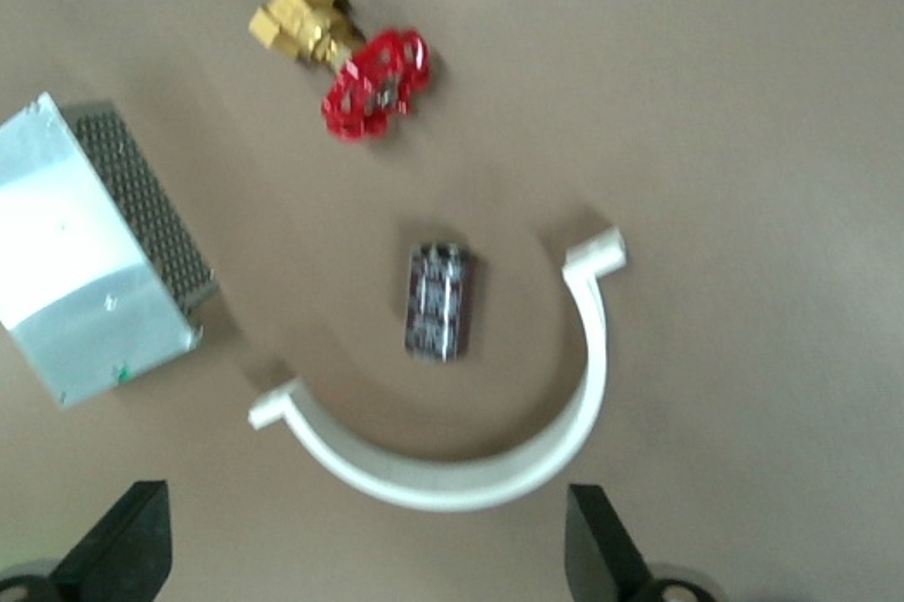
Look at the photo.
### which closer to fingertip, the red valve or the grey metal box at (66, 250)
the red valve

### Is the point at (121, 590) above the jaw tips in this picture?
no

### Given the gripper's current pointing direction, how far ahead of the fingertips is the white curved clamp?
17.4 cm

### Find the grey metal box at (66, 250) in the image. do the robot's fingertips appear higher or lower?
lower

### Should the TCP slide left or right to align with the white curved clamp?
right

